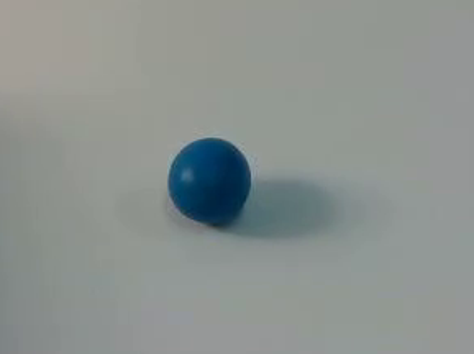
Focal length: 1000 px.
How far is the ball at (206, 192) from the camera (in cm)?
51.8
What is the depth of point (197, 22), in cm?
64.3
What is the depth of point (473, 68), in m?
0.60
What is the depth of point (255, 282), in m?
0.50
